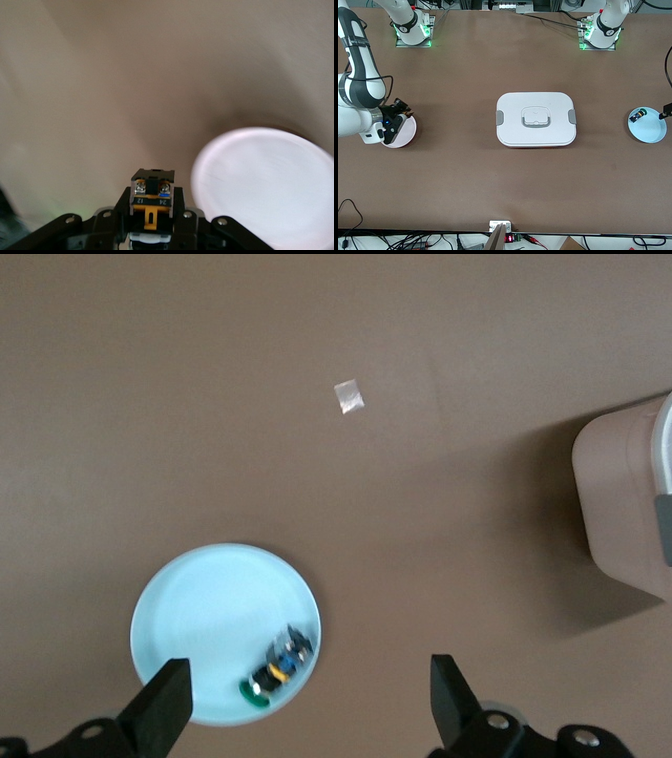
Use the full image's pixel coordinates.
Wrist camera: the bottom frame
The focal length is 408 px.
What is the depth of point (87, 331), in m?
0.381
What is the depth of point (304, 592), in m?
0.421
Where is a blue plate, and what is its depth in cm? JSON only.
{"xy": [204, 622], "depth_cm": 42.0}
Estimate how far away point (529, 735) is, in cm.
10.2
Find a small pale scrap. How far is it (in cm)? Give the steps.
Pixel: (348, 396)
Endpoints: (344, 382), (354, 410)
Apparent span = sqrt((354 - 344)^2 + (410 - 382)^2) = 30 px
Physical span: about 3.0 cm
Depth = focal length * physical span / apparent span = 408 * 3.0 / 30 = 40.8 cm
